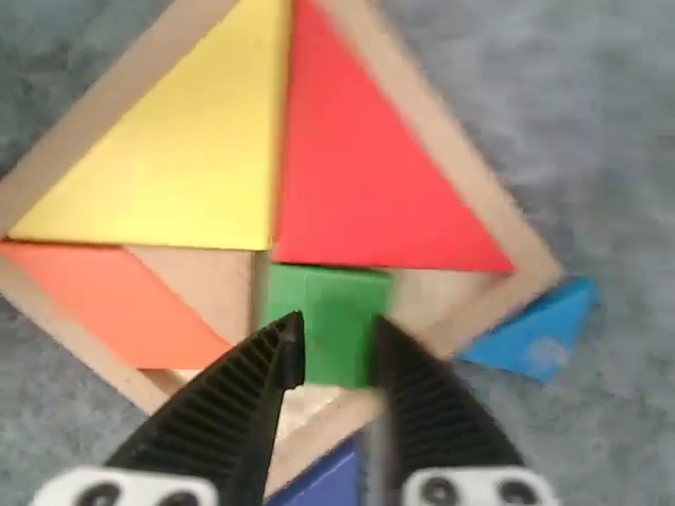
the green square @ x=335, y=300 depth value (cm)	13.3
the green square @ x=335, y=300 ↔ the point at x=342, y=78 distance (cm)	5.9
the point at x=342, y=78 depth (from camera) (cm)	11.9
farther from viewpoint the point at x=172, y=412 vs the point at x=599, y=147	point at x=599, y=147
distant one of the point at x=505, y=102, the point at x=619, y=426	point at x=619, y=426
camera-to-point at x=348, y=88 distance (cm)	11.9
camera depth of the point at x=438, y=139 (cm)	12.5
